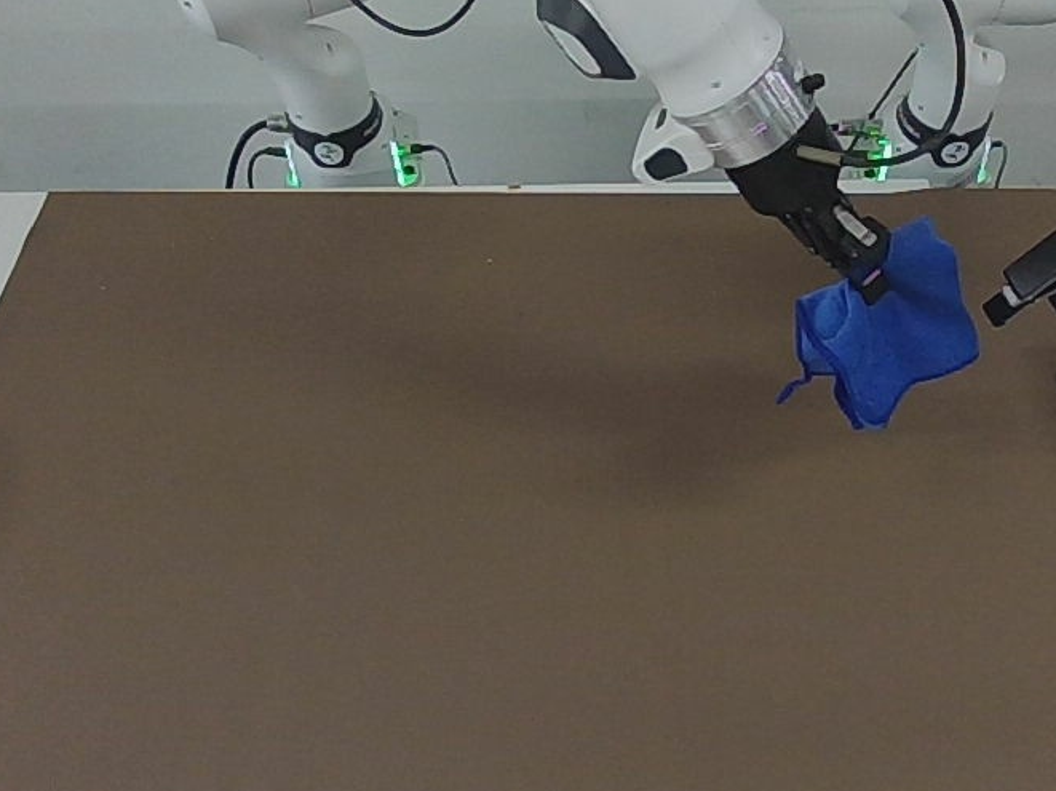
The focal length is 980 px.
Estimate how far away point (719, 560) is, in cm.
95.0
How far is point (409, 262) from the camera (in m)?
1.169
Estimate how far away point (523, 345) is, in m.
1.101
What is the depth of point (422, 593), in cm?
92.5
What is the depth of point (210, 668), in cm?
87.9
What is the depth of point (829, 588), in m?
0.937
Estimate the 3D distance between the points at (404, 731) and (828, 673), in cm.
37.8
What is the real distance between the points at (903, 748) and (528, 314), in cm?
60.3
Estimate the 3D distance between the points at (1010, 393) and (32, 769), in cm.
99.6
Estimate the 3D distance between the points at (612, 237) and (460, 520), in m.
0.414
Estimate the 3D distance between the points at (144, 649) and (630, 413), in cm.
51.0
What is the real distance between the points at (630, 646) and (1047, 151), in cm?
160.4
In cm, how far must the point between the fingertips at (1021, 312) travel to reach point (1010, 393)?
28.8
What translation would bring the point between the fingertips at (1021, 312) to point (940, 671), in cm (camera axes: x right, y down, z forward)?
-4.1, 32.1, 8.7
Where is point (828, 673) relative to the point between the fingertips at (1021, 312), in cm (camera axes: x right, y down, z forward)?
-14.3, 32.1, 8.3
